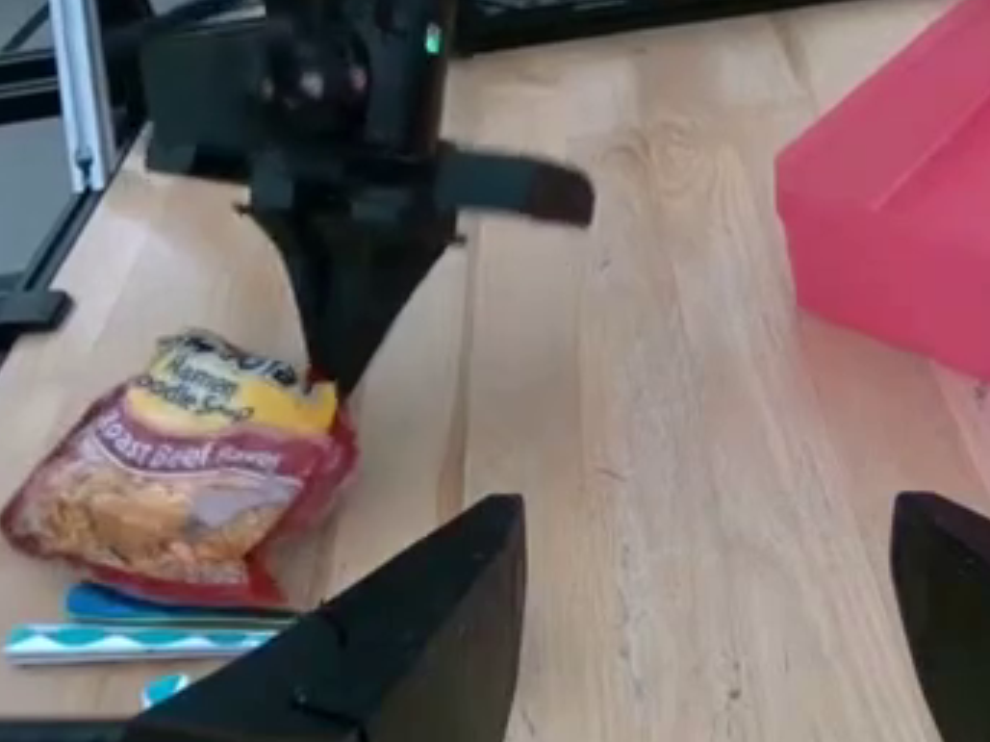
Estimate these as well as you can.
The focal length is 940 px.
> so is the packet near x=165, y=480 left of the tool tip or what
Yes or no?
Yes
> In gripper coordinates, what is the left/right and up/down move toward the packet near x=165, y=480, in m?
Left by 0.17 m and down by 0.10 m
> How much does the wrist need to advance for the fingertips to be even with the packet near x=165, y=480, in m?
0.20 m
